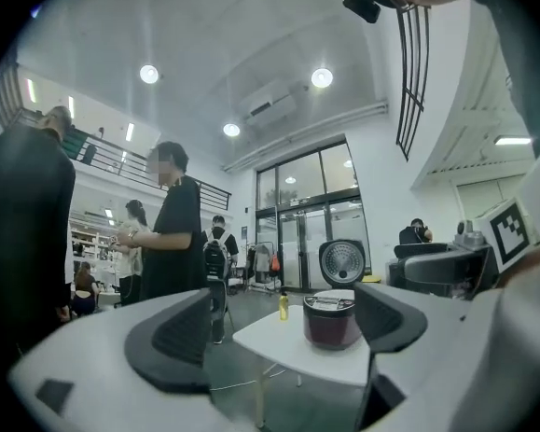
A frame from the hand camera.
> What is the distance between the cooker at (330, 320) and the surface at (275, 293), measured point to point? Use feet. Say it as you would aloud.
Thirteen feet.
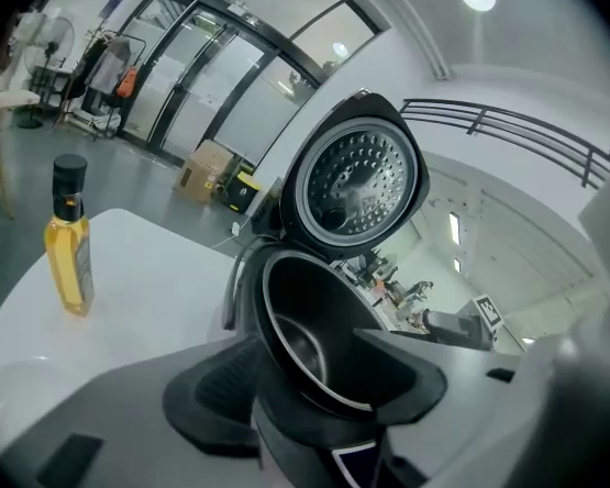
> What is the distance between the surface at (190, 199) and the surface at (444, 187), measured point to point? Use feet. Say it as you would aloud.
Thirteen feet.
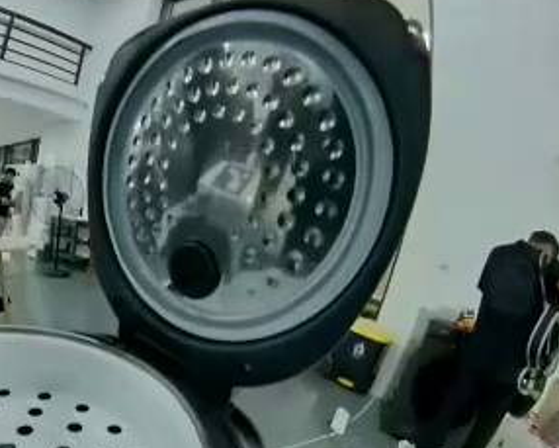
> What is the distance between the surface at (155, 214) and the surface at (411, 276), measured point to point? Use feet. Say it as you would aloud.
Nine feet.
